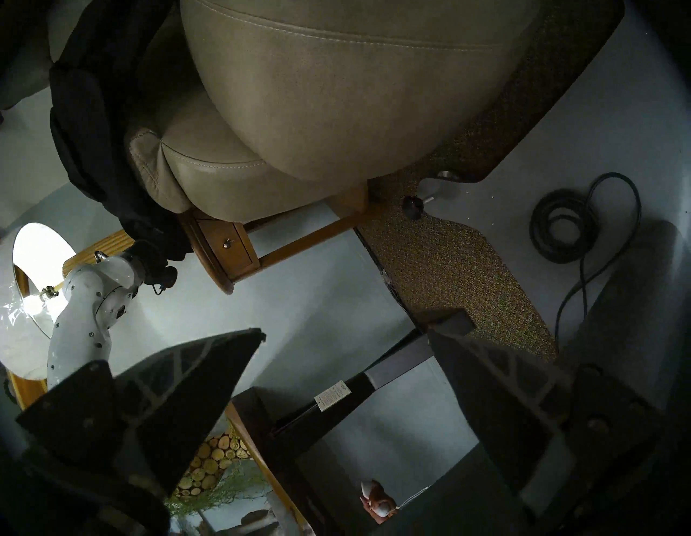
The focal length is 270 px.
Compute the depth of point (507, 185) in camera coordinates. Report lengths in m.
Roughly 0.44m.
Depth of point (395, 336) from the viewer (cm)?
It's 116cm away.
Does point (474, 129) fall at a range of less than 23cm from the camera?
no
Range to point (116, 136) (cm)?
It's about 27cm away.
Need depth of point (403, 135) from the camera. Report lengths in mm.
About 264mm from the camera.
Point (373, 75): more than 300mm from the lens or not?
no
